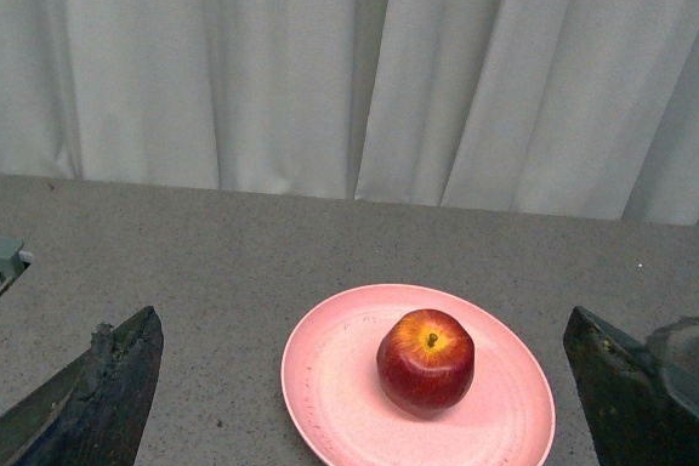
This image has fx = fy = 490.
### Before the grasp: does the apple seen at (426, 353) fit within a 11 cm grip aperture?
Yes

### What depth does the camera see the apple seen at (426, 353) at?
37.2 cm

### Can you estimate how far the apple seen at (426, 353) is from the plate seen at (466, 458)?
9.0 cm

